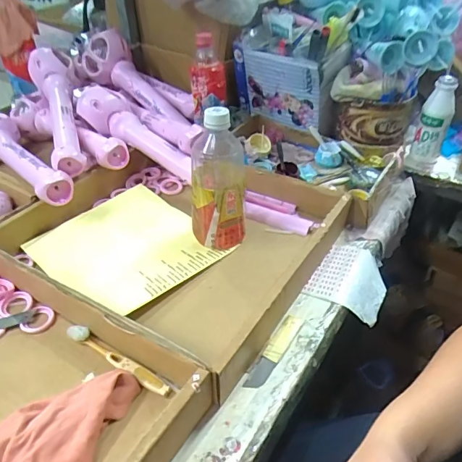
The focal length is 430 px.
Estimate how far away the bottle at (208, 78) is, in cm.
74.9
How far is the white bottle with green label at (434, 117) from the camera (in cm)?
73.2
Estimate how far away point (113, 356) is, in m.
0.436
